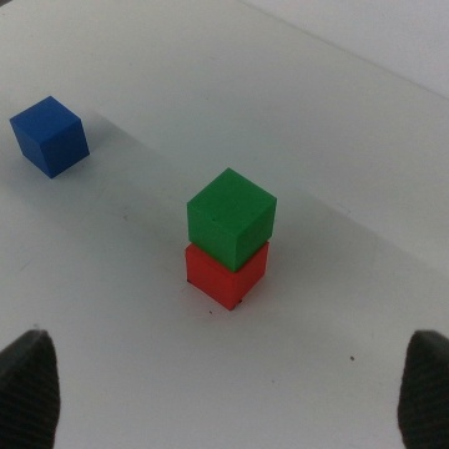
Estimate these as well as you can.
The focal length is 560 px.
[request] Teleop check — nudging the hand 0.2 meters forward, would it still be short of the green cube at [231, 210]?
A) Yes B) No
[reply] A
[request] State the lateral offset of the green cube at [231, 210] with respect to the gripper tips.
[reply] right 0.7 inches
